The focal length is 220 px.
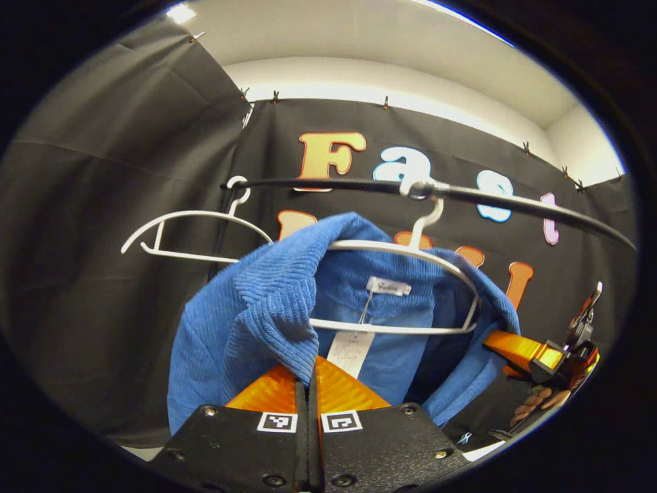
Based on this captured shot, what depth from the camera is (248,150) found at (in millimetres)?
934

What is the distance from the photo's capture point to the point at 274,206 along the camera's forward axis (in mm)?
872

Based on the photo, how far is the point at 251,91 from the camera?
40.35 inches

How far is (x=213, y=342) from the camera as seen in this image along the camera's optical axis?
0.537 ft

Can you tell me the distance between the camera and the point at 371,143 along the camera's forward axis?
828 millimetres

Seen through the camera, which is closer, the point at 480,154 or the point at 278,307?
the point at 278,307

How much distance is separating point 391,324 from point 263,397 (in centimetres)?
20.2

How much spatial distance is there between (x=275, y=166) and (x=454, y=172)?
2.505ft

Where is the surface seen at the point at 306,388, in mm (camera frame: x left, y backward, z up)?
(9, -92, -85)

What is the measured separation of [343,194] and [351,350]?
0.68 meters

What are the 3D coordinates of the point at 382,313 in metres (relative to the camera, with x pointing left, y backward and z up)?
(-0.065, -0.242, -0.089)

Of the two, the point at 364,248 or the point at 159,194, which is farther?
the point at 159,194

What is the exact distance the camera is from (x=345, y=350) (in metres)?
0.23

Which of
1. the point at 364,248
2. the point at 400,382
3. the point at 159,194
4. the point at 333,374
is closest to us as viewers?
the point at 333,374

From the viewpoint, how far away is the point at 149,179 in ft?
1.70

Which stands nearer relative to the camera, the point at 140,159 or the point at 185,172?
the point at 140,159

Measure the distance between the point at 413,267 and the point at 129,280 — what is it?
0.77m

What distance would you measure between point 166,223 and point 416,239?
2.562 feet

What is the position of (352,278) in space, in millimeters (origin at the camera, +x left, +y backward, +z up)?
(-26, -231, -39)

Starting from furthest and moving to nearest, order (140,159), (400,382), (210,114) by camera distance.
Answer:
(210,114) → (140,159) → (400,382)

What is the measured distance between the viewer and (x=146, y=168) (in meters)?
0.49

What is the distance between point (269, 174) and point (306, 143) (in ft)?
0.77

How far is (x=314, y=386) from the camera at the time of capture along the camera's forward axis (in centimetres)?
9.2
